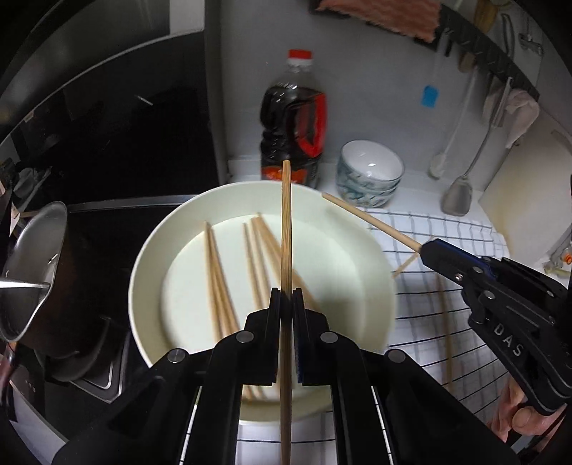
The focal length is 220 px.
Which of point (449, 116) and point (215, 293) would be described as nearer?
point (215, 293)

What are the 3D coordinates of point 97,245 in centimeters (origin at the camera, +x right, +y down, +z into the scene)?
(-36.2, 1.2, 30.5)

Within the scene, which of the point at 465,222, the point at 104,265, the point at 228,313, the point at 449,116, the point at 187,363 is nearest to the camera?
the point at 187,363

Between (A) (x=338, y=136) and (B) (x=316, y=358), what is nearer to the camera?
(B) (x=316, y=358)

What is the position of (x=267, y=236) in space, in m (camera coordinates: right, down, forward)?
(-0.026, -0.003, 0.307)

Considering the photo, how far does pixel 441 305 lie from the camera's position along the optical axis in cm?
28.2

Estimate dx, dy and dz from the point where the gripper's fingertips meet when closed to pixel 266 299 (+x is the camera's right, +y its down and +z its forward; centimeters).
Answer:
(-2.4, 3.8, 12.6)

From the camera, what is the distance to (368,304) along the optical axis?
9.92 inches

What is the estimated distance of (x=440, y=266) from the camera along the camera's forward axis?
0.392 ft

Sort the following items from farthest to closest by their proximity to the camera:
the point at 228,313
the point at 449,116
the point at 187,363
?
1. the point at 449,116
2. the point at 228,313
3. the point at 187,363

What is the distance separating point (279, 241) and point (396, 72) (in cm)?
36.6

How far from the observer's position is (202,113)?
0.26 m

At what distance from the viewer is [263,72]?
28.5cm

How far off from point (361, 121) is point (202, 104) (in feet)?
0.93

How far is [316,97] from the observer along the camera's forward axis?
24.2 cm

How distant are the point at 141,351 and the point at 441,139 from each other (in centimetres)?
61.6

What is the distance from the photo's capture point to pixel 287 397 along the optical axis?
99mm

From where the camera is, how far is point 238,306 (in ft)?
0.81

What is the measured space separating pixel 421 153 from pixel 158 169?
54.1 centimetres

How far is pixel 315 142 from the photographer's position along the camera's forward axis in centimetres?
29.4

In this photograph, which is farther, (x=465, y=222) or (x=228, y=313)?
(x=465, y=222)

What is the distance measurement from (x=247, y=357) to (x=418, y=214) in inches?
16.55

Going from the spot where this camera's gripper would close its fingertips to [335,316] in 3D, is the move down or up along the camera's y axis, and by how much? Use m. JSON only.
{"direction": "down", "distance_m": 0.058}

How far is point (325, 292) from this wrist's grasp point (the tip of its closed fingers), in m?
0.15

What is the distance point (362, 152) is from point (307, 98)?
6.48 inches

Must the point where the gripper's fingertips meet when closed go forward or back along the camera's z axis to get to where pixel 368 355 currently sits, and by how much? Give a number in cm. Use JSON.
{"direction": "back", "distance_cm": 5.9}

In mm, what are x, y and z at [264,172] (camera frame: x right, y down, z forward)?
(-34, -107, 341)
